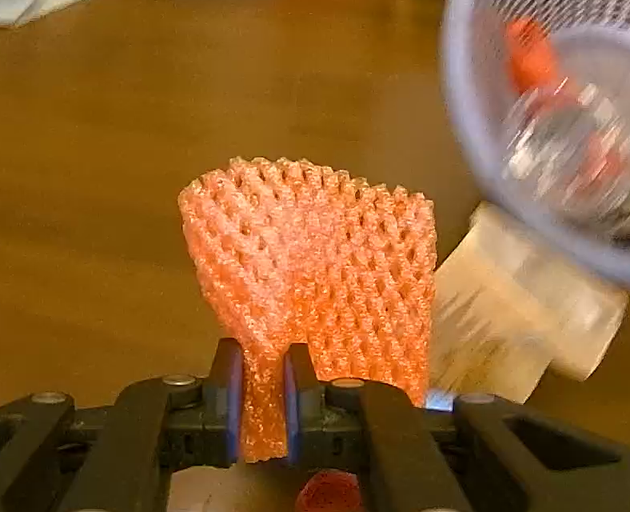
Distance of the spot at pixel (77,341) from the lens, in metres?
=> It's 0.344 metres away.
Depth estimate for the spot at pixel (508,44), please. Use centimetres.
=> Estimated at 35.3 centimetres.
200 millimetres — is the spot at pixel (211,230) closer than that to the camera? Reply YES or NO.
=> YES
